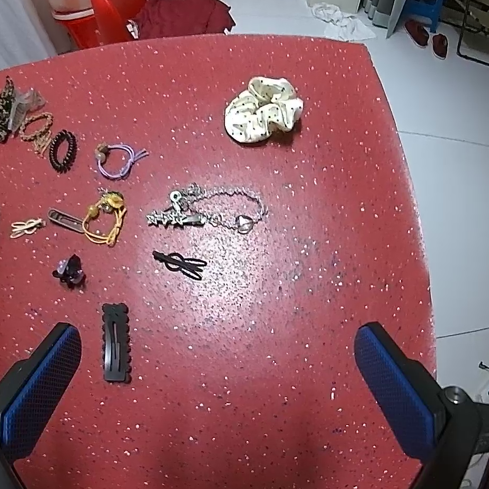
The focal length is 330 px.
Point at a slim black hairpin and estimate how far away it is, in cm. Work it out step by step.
Location: (179, 262)
Endpoints: (152, 254), (203, 271)
Apparent size = √((203 − 152)² + (271 − 254)²) = 54 px
Real size ≈ 5.5 cm
Distance = focal length × real size / apparent size = 330 × 5.5 / 54 = 33.6 cm
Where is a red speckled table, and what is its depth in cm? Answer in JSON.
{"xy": [276, 400], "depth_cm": 27.6}
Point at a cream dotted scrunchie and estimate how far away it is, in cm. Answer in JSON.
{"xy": [263, 109], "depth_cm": 35.1}
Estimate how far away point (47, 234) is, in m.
0.351
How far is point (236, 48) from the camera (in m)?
0.445
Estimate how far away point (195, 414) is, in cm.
27.6
